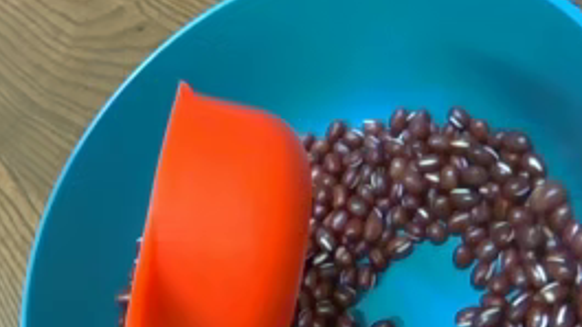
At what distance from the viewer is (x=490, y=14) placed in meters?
0.20

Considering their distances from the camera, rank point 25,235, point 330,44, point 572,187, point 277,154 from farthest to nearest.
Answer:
point 25,235 → point 330,44 → point 572,187 → point 277,154

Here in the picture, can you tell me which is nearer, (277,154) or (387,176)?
(277,154)

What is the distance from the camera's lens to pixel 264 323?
0.404ft

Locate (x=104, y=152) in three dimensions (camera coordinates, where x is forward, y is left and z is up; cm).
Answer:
(23.1, 6.2, 0.4)

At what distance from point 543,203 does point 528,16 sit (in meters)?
0.05

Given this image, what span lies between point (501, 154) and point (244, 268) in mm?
120

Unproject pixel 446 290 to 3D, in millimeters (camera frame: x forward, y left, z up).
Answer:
(213, -43, -37)

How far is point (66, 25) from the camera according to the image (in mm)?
456

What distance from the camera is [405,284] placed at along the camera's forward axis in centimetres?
22.0

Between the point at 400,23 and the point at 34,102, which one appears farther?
the point at 34,102

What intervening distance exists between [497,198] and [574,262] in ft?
0.09

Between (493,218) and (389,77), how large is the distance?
54 mm

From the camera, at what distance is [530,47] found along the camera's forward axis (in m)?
0.19

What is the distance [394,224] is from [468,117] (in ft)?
0.13

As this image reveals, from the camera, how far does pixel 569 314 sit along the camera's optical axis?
0.613 ft

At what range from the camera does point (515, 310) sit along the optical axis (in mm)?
196

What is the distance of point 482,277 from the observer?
0.21 metres

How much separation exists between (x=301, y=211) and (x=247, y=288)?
0.02 metres

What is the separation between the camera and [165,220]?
116mm

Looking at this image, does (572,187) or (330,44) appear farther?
(330,44)

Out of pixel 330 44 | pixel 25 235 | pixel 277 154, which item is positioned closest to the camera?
pixel 277 154

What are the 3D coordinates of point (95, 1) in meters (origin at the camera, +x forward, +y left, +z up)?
(0.454, 0.126, 0.105)
